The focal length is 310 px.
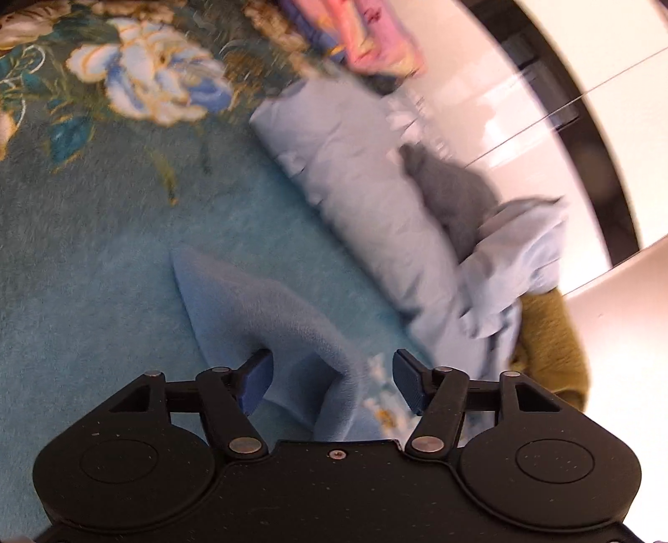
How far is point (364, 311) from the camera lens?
29.3 centimetres

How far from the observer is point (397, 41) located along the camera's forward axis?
61.9cm

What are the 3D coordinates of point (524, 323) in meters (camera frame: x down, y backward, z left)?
(0.054, -0.326, -0.223)

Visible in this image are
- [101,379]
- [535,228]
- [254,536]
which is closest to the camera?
[254,536]

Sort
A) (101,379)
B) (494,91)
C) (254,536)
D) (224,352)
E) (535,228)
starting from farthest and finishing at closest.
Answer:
(494,91)
(535,228)
(224,352)
(101,379)
(254,536)

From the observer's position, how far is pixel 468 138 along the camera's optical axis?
1.366 m

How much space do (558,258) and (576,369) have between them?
0.417 feet

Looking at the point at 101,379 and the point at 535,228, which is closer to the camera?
the point at 101,379

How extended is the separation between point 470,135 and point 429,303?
4.631 ft

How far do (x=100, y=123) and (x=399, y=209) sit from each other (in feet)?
0.889

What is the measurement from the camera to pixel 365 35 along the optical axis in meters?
0.601

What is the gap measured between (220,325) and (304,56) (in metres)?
0.602

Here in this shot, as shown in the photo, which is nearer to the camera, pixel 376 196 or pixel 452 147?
pixel 376 196

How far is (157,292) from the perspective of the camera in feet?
0.509

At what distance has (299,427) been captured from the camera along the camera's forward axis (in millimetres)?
185

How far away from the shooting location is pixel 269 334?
0.474 ft

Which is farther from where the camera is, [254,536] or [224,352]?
[224,352]

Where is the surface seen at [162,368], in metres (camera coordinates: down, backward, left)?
(0.047, -0.139, 0.092)

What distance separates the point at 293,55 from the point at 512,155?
4.299 feet

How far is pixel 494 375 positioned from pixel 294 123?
0.333m

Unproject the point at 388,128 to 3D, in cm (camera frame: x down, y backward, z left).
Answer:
(-21.6, -41.1, -7.2)

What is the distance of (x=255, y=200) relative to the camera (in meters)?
0.249

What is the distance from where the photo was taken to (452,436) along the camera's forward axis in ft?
0.205
